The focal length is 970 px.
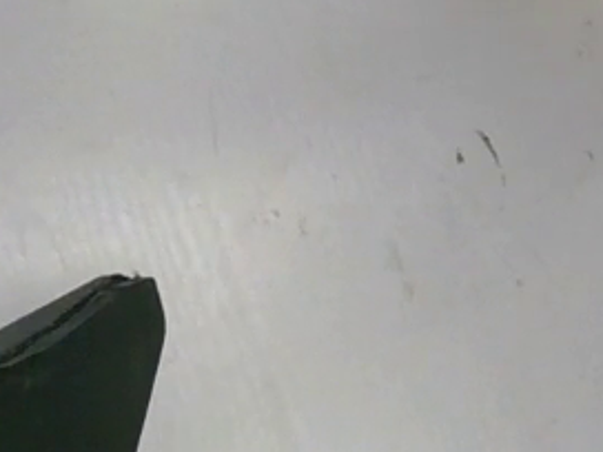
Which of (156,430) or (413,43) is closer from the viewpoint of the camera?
(156,430)

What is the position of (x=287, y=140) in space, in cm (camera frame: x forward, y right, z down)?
(36.8, -0.4, -3.2)

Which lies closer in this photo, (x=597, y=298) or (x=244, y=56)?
(x=244, y=56)

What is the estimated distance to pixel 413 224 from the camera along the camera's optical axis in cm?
38.9

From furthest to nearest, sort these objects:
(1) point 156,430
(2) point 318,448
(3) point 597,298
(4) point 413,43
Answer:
1. (3) point 597,298
2. (4) point 413,43
3. (2) point 318,448
4. (1) point 156,430

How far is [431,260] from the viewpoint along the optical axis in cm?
39.1

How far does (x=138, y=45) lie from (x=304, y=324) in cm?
11.8

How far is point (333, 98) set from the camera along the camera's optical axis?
37.7cm

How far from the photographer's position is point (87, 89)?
34.0 centimetres

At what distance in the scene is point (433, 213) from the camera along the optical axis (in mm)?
393

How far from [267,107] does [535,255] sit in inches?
5.38

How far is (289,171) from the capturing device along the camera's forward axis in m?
0.368

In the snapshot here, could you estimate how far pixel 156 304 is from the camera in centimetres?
15.8

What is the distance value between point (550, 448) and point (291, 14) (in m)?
0.213

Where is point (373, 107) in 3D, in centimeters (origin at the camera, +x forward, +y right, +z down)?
(38.4, 3.0, -4.7)

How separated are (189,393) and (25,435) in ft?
0.793

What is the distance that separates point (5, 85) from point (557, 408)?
0.842ft

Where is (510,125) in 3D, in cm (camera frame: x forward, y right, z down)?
(41.2, 9.2, -4.4)

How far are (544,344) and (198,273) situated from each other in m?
0.157

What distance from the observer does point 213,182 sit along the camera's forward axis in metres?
0.356

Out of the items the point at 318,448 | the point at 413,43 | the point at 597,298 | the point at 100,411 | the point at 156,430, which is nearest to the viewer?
the point at 100,411

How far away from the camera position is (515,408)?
1.324 ft
